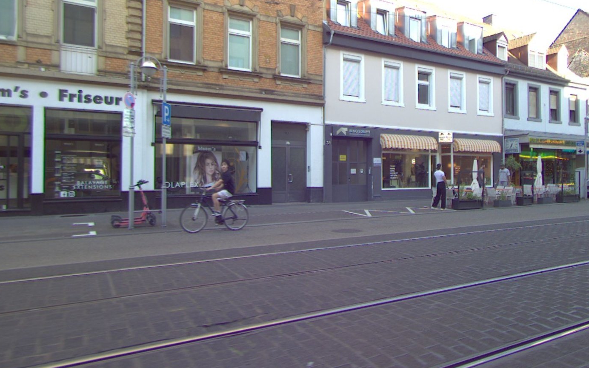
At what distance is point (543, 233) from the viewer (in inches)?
344

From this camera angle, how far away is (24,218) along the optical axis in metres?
12.6

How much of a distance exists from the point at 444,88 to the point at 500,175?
5.33 meters

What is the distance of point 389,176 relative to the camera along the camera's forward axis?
21.8 meters

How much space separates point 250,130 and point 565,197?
51.5 feet

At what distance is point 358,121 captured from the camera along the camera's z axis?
19.4m

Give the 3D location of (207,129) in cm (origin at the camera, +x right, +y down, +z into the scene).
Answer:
(-415, -254, 2030)

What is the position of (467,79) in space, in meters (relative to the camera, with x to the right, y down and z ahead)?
(9.78, -5.67, 22.84)

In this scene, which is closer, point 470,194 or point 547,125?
point 470,194

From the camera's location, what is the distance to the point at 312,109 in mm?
18316

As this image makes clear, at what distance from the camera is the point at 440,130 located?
21.5 m

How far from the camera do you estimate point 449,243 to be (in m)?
7.76

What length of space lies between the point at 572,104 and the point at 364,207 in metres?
21.4

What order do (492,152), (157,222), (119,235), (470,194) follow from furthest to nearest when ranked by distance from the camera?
(492,152)
(470,194)
(157,222)
(119,235)

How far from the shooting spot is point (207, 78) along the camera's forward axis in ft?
53.0

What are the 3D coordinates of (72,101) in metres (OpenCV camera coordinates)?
(-7.22, -2.58, 13.98)

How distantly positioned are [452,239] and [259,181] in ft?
33.9

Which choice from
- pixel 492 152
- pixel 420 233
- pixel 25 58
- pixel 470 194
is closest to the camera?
pixel 420 233

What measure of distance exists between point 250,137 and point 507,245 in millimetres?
12311

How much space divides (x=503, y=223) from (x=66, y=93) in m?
13.7

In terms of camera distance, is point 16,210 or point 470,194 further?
point 470,194

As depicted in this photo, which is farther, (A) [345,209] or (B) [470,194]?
(B) [470,194]

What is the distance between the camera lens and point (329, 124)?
18752 millimetres
